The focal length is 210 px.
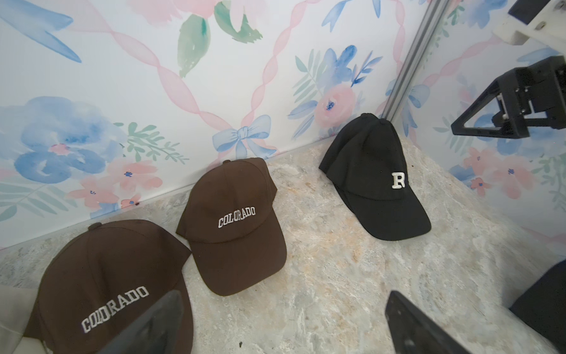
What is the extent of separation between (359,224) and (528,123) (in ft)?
0.925

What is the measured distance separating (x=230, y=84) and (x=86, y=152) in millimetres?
266

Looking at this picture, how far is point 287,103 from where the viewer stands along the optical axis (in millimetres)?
506

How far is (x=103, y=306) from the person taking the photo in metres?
0.264

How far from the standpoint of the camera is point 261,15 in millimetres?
363

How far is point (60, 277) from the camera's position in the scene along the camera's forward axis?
268mm

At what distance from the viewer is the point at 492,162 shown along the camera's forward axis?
1.741 ft

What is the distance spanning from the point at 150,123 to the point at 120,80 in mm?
76

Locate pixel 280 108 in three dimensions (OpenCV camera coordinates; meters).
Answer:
(-0.005, -0.151, 0.506)

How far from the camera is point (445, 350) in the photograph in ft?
0.201

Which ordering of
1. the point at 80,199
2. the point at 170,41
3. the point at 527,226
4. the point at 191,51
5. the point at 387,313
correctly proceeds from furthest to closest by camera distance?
the point at 527,226, the point at 80,199, the point at 191,51, the point at 170,41, the point at 387,313

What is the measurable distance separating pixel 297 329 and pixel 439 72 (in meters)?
0.668

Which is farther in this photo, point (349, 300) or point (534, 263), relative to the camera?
point (534, 263)

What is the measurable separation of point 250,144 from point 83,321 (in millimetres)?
394

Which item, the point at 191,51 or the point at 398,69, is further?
the point at 398,69

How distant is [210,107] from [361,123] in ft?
1.081

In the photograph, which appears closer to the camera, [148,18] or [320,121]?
[148,18]

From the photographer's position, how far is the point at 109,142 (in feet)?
1.212

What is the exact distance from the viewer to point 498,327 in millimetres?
343

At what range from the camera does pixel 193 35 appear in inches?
13.18

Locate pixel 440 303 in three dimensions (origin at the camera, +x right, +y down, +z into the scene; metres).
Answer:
(0.268, 0.201, 0.360)

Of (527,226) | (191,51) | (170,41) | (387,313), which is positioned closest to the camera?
(387,313)

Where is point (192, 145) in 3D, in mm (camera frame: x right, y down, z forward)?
(-190, -62, 451)
